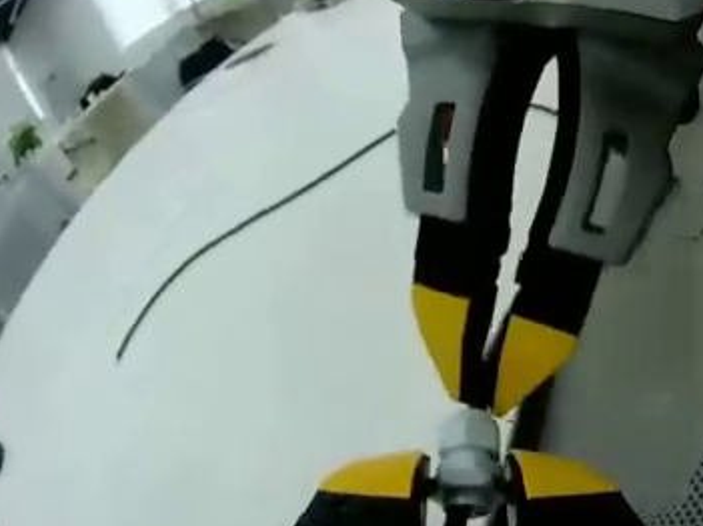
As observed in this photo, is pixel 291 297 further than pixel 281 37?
No

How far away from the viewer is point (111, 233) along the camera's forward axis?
770mm

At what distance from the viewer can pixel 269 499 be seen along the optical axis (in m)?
0.298

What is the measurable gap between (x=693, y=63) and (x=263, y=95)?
36.34 inches

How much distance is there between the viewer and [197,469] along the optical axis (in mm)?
344

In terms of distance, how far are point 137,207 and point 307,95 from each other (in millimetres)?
406

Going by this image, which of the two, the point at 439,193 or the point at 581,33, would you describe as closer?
the point at 581,33

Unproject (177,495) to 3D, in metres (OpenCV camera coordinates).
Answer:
(-0.178, 0.210, 0.334)

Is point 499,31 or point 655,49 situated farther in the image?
point 499,31

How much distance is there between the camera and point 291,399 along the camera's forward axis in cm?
35.0

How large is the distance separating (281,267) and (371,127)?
0.832 feet

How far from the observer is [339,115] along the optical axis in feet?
2.146

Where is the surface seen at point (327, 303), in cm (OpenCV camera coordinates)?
(-2.3, 3.7, 40.3)

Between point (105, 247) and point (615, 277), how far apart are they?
0.840 m

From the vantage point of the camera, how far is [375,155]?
534 mm

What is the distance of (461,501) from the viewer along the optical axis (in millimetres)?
96

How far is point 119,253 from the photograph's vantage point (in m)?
0.690
